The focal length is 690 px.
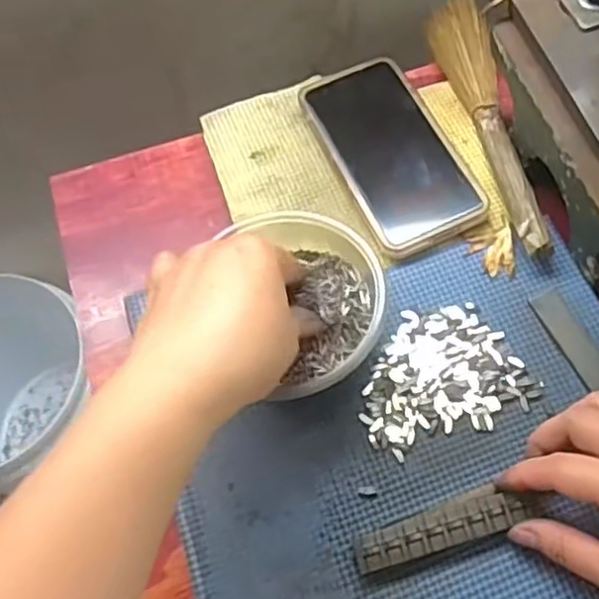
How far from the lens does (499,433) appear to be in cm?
37.5

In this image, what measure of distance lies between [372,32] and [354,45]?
21 millimetres

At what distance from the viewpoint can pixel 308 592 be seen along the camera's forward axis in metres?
0.358

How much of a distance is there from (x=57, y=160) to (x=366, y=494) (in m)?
0.565

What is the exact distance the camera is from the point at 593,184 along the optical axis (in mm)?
367

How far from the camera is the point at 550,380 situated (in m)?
0.383

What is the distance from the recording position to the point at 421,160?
1.507 ft

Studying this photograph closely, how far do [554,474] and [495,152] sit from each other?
0.227 m

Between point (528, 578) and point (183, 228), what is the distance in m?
0.312

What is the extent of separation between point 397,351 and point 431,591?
0.135 metres

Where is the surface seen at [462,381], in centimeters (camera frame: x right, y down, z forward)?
(9.8, 4.9, 38.8)

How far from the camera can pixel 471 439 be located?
1.237ft

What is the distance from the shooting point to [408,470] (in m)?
0.375

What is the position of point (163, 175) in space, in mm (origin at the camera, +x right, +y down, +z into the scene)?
(-90, -87, 516)

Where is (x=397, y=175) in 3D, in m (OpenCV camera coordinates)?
(0.069, -0.082, 0.456)

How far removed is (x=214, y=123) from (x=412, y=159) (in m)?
0.153

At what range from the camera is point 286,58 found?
688mm

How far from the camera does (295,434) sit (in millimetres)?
396
